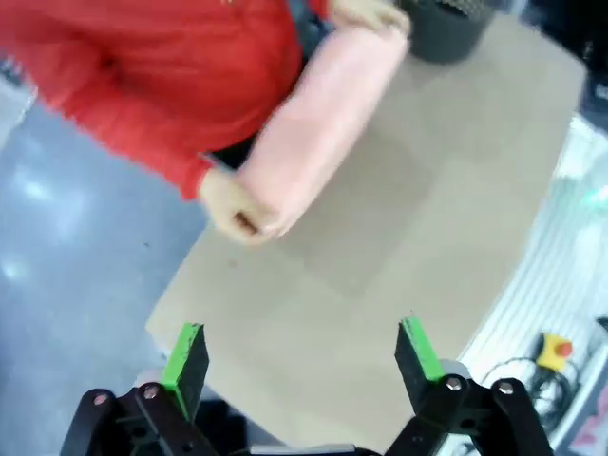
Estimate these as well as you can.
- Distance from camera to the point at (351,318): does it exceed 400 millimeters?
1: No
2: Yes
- 2
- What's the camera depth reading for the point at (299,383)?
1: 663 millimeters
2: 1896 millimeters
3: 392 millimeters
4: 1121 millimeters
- 1
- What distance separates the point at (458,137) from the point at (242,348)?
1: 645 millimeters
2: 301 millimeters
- 1
